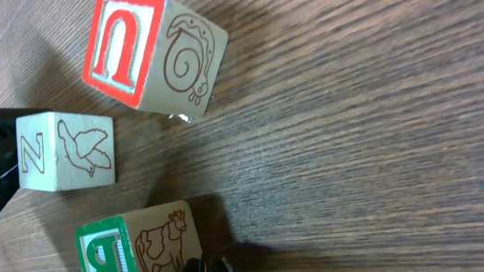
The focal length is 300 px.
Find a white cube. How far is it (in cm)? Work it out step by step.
Location: (64, 140)
Opposite edges: (18, 152), (113, 149)
Apparent span = sqrt((113 - 18)^2 + (152 - 149)^2) = 95 px
Physical span ≈ 3.9 cm
Depth = focal length * physical span / apparent span = 300 * 3.9 / 95 = 12.3 cm
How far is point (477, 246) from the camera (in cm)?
6.3
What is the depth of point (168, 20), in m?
0.075
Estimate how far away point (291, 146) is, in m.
0.086
